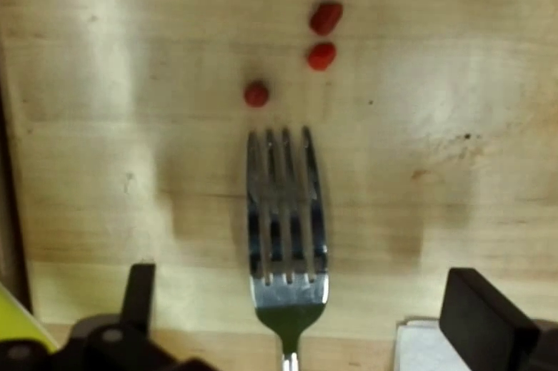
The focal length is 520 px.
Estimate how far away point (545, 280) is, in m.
0.182
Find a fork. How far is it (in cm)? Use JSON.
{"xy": [289, 280], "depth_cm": 18.1}
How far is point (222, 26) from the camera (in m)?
0.162
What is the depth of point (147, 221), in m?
0.189
